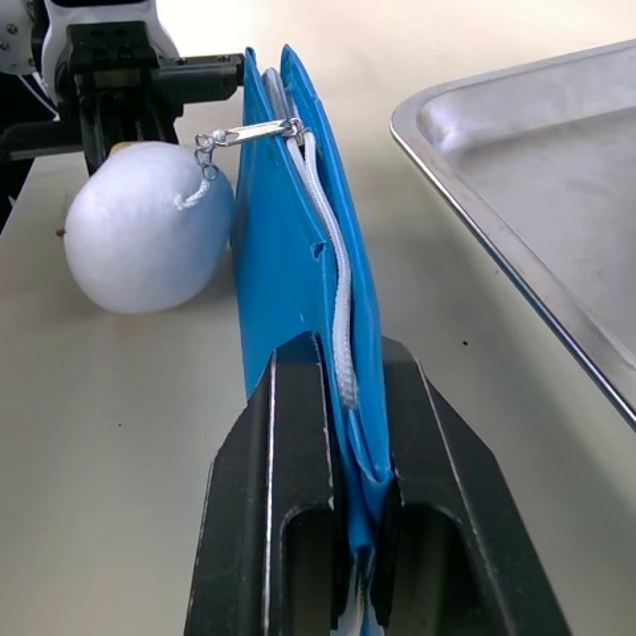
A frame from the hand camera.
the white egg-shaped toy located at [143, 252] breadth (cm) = 4.9
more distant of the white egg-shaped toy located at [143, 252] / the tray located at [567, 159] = tray
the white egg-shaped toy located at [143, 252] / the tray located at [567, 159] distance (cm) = 20.4
